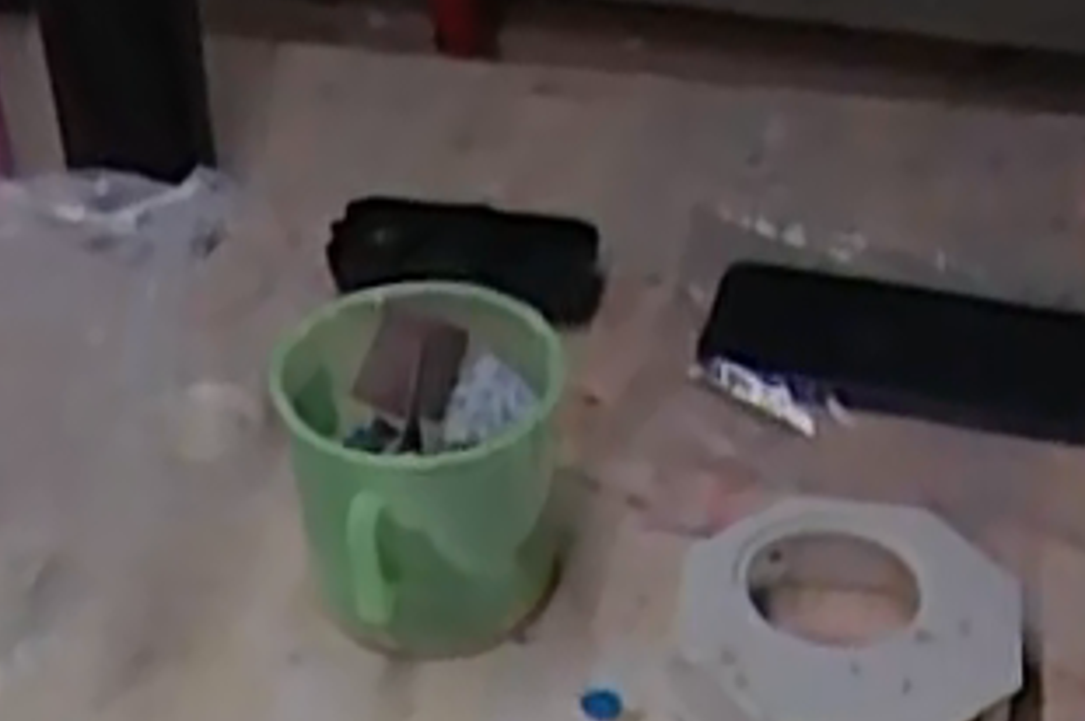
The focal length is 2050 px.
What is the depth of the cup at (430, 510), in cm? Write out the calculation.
Opposite edges: (415, 283), (415, 658)
True size ≈ 13.3 cm
Apparent size = 658 - 283 = 375 px
Depth = focal length * true size / apparent size = 2050 * 13.3 / 375 = 72.7 cm
